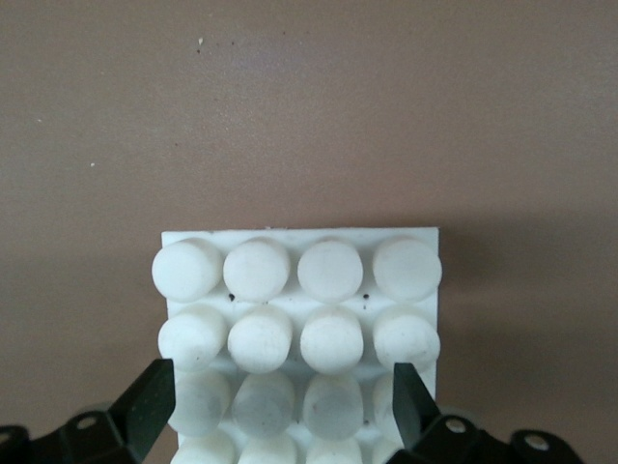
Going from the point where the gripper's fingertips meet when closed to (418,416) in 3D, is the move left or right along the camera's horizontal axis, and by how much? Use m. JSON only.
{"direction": "right", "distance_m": 0.043}

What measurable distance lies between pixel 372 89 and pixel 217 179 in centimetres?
8.1

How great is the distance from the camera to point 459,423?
10.2 centimetres

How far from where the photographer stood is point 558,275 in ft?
0.544

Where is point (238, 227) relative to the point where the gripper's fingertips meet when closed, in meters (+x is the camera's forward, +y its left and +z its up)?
(0.012, 0.024, 0.062)

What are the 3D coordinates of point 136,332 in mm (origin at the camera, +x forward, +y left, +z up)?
(186, 88, -49)

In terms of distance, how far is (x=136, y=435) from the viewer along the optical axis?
0.118m

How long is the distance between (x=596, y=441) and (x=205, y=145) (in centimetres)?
22.8

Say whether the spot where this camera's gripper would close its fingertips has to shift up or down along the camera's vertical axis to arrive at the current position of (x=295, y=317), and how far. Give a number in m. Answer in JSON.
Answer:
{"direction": "up", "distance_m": 0.021}

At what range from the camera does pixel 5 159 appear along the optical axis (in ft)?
0.597

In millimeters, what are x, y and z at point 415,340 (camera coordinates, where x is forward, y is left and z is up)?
(149, -42, -43)

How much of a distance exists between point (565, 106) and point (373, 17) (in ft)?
0.297

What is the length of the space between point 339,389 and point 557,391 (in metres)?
0.104

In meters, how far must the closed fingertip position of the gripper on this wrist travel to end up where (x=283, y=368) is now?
0.011

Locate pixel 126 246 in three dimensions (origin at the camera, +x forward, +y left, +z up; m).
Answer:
(0.182, 0.091, -0.007)

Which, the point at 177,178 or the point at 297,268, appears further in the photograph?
the point at 177,178

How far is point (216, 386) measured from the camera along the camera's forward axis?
165mm

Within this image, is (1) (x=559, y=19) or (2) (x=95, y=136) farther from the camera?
(2) (x=95, y=136)

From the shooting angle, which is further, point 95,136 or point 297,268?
point 95,136

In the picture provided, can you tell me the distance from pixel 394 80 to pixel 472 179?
55 millimetres

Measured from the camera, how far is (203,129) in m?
0.172

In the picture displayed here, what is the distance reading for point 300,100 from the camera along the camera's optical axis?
16.7cm

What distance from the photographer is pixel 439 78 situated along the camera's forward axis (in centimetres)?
16.1

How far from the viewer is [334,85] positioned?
0.165 meters

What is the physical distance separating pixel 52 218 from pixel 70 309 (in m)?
0.047
